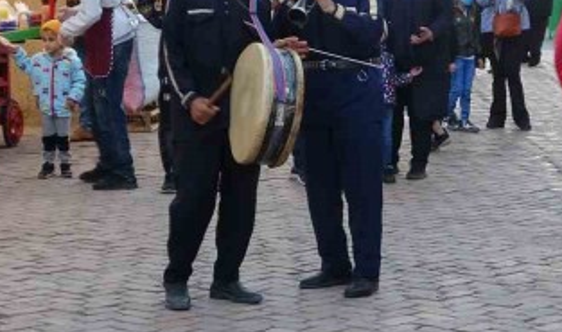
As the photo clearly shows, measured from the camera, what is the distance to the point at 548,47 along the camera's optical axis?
32852 mm

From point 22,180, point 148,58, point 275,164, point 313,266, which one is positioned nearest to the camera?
point 275,164

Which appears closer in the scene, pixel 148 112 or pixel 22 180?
pixel 22 180

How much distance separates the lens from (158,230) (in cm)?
1059

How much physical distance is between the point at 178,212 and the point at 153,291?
662 mm

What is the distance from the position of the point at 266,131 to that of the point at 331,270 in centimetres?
128

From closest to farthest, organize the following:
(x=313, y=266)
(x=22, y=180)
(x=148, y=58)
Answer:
1. (x=313, y=266)
2. (x=22, y=180)
3. (x=148, y=58)

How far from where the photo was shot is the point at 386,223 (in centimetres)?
1092

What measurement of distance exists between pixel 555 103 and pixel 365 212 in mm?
11583

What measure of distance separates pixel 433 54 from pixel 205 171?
480cm

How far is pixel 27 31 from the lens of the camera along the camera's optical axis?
15.1m

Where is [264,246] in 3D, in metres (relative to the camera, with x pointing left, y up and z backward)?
(0.09, -0.45, -10.04)

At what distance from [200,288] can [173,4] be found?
57.3 inches

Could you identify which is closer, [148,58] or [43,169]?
[43,169]

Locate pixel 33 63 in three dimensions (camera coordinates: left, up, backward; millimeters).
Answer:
(1728, 716, -12817)

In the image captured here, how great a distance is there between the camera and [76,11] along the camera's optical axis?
1210cm

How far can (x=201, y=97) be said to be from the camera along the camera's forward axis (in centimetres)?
800

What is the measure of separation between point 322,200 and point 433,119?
14.0ft

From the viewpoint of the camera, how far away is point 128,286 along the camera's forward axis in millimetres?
8857

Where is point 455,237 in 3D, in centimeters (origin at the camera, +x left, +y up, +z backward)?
(-99, -41, -1031)

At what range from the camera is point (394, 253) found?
9760 mm

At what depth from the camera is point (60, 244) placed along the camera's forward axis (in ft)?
33.2
